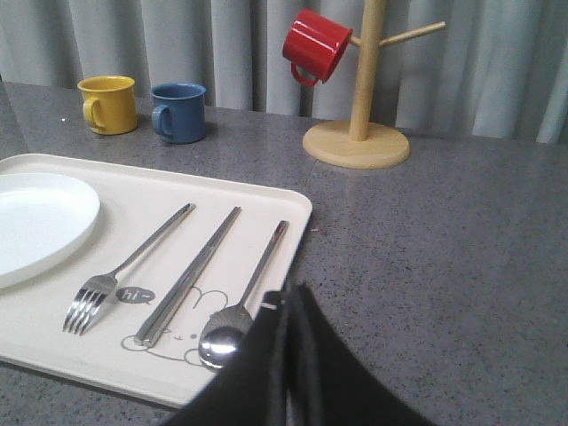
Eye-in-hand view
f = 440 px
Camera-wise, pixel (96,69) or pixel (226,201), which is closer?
Pixel (226,201).

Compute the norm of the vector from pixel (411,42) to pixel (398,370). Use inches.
19.4 inches.

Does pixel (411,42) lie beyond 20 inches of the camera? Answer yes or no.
Yes.

